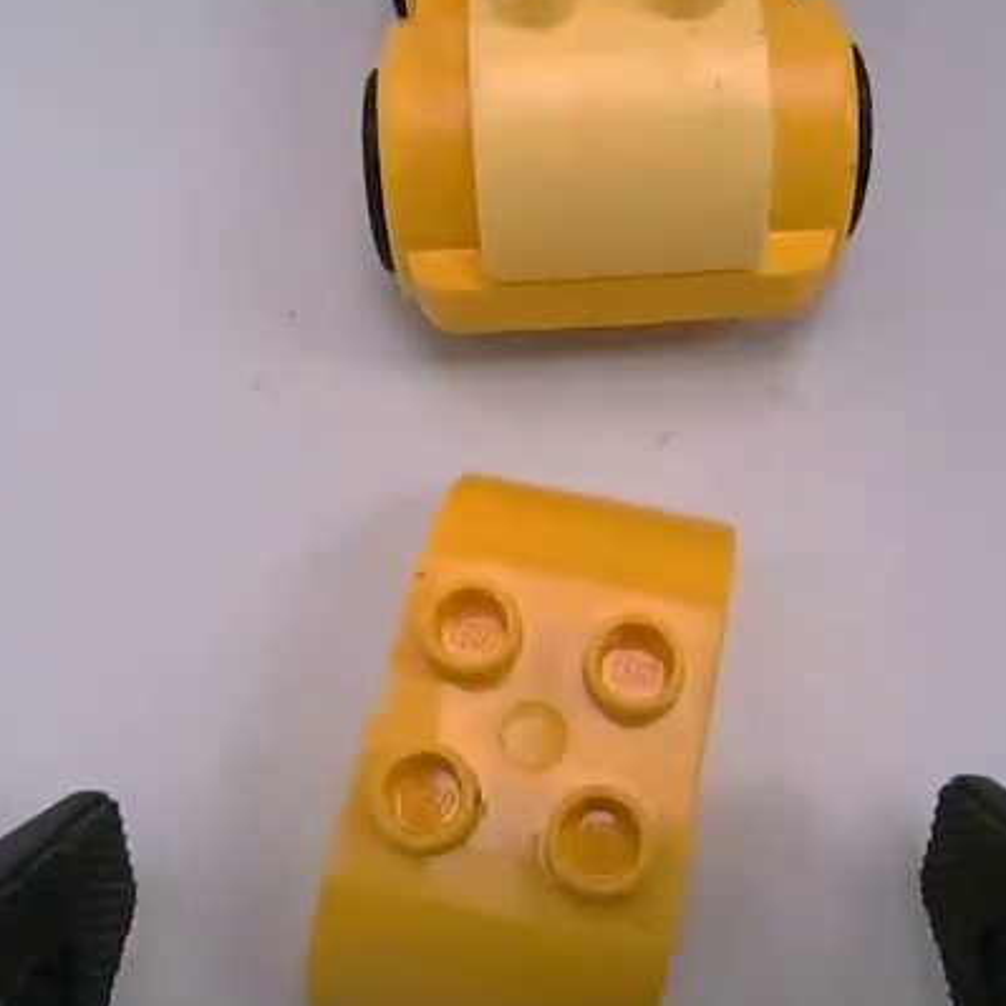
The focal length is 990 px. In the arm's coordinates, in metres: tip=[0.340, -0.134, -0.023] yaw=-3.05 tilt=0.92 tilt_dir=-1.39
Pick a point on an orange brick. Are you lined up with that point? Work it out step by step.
Orange brick: at (528, 734)
Spot straight below the gripper: (528, 838)
Error right in the image: about 0.001 m
Error up in the image: about 0.009 m
Image right, in the arm's axes = (cos(yaw), sin(yaw)) = (cos(-3.05), sin(-3.05)) = (-0.996, -0.091)
Image up, in the arm's axes = (-sin(yaw), cos(yaw)) = (0.091, -0.996)
Move = error right * image right + error up * image up = 0.001 * (-0.996, -0.091) + 0.009 * (0.091, -0.996) = (0.000, -0.009) m
Goal = tip + move = (0.340, -0.134) + (0.000, -0.009) = (0.340, -0.143) m
Distance to move = sqrt(0.000^2 + (-0.009)^2) = 0.009 m
Lined up (within 0.02 m)? 0.009 < 0.02, so yes
